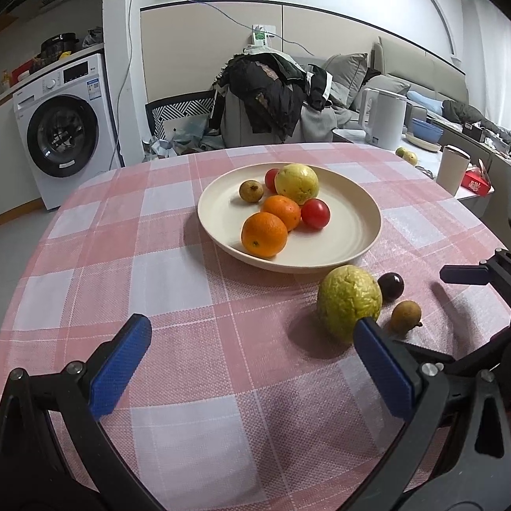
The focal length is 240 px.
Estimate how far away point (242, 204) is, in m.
0.326
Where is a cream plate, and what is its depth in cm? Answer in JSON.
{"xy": [353, 229], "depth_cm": 28.3}
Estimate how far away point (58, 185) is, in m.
1.306
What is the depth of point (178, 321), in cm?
19.7
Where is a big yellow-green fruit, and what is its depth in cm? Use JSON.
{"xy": [348, 295], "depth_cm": 16.2}
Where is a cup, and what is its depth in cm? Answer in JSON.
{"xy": [451, 181], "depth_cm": 55.2}
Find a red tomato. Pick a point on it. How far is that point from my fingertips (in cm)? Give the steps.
Where the fingertips would meet: pixel (251, 310), depth ≈ 13.1 cm
Red tomato: pixel (316, 213), depth ≈ 27.2 cm
Ahead = object depth - fingertip depth = 27.2 - 13.1 = 14.1 cm
Right of the fingertips ≈ 7.5 cm
Down from the fingertips ≈ -7.4 cm
Total distance = √(ahead² + right² + down²) = √(14.1² + 7.5² + (-7.4)²) = 17.6 cm
